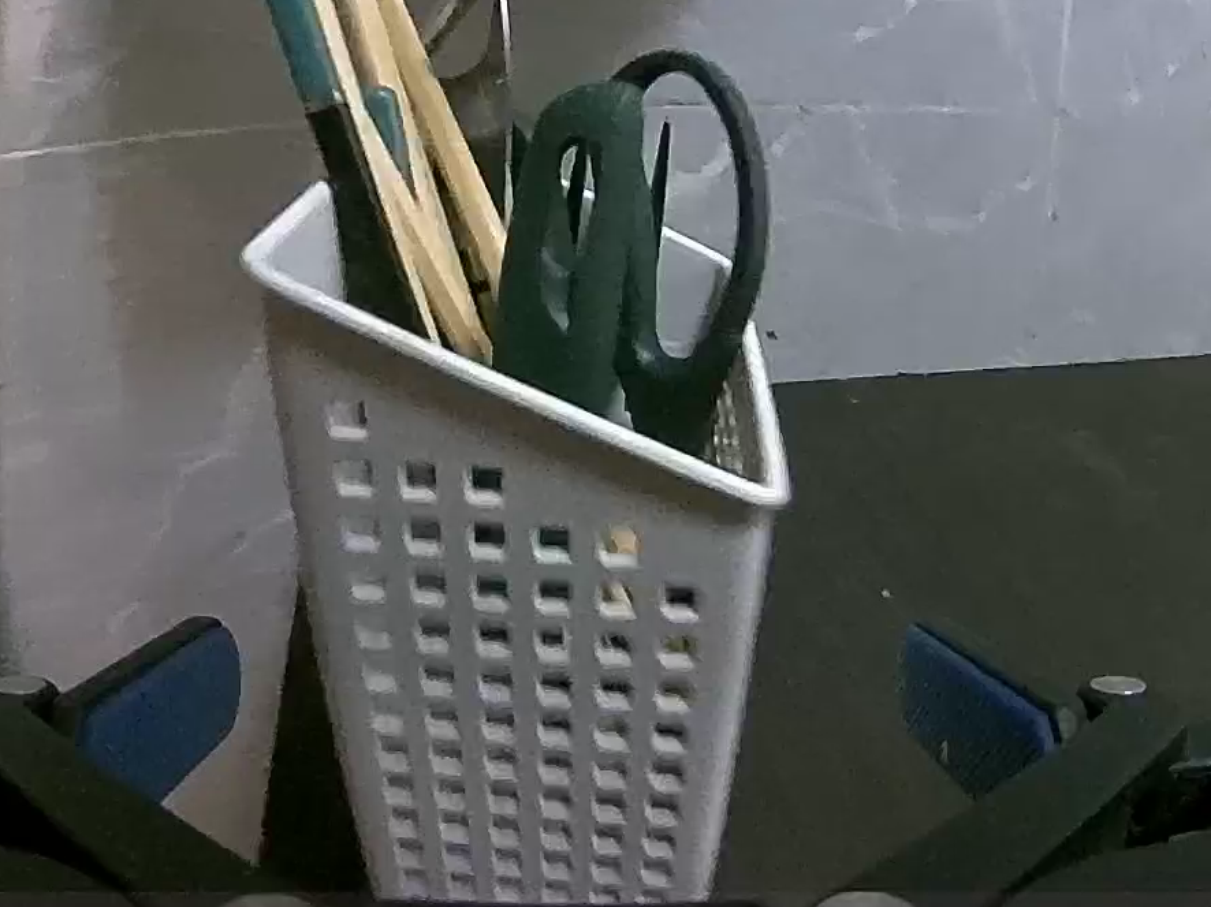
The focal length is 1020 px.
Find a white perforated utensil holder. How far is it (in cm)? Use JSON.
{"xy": [529, 588], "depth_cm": 15.5}
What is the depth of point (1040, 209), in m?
0.50
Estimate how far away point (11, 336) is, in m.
0.46
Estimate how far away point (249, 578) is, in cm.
53.1
